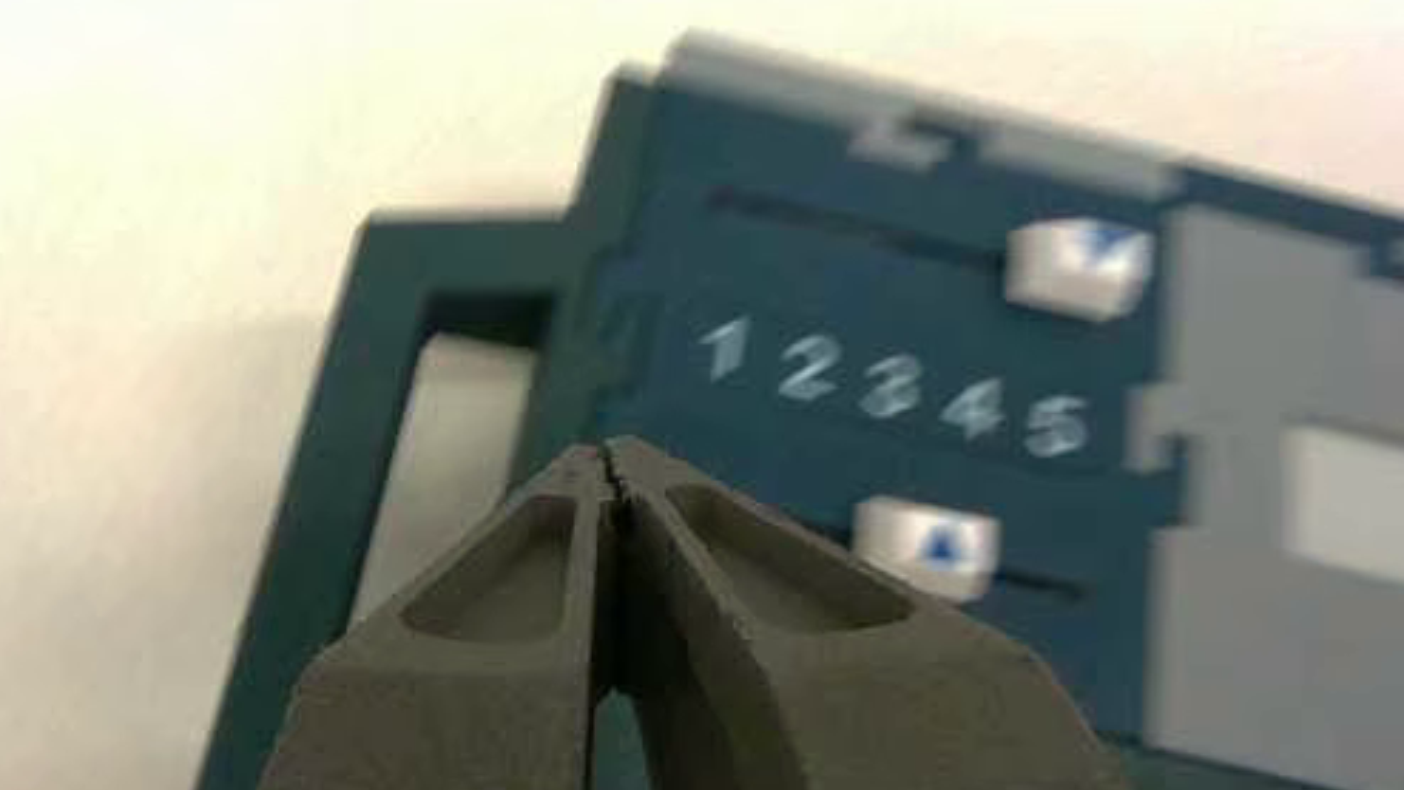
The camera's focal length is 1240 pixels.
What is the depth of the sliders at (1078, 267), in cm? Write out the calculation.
True span ~ 1.8 cm
Endpoints: (1069, 317), (1087, 219)
Span in the image = sqrt((1087 - 1069)**2 + (317 - 219)**2) = 100 px
Distance from the camera = focal length * true span / span in the image = 1240 * 1.8 / 100 = 22.3 cm
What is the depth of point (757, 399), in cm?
21.1
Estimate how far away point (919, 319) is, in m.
0.22
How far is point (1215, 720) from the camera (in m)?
0.20
